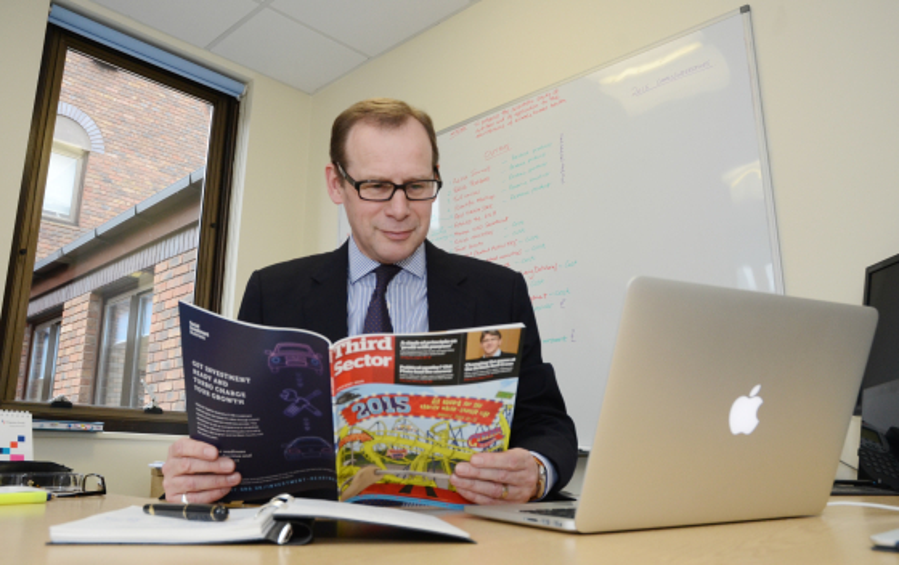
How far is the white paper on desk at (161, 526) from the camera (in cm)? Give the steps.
Edges: (52, 525), (271, 524)
Actual size ≈ 18.8 cm
Size in pixels = √((271 - 52)² + (525 - 524)²) = 219 px
Focal length ≈ 640 px
Depth = focal length × actual size / size in pixels = 640 × 18.8 / 219 = 54.9 cm
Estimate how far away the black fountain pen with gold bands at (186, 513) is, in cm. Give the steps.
Edges: (143, 511), (228, 513)
Actual size ≈ 8.5 cm
Size in pixels = √((228 - 143)² + (513 - 511)²) = 85 px
Depth = focal length × actual size / size in pixels = 640 × 8.5 / 85 = 64.0 cm
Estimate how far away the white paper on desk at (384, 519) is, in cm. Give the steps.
Edges: (273, 509), (469, 534)
Actual size ≈ 17.8 cm
Size in pixels = √((469 - 273)² + (534 - 509)²) = 198 px
Depth = focal length × actual size / size in pixels = 640 × 17.8 / 198 = 57.5 cm
